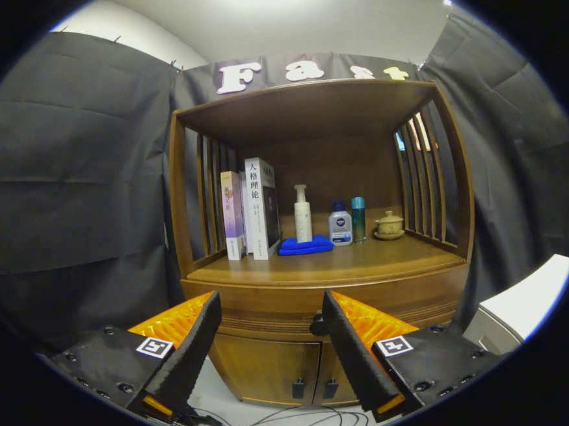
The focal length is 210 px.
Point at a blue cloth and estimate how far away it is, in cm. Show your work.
Pixel: (320, 244)
Opposite edges: (279, 248), (330, 242)
Size in pixels = √((330 − 279)² + (248 − 242)²) = 51 px
Real size ≈ 12.7 cm
Distance = focal length × real size / size in pixels = 210 × 12.7 / 51 = 52.3 cm
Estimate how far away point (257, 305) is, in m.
0.331
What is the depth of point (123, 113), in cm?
74.7
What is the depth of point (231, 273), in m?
0.392
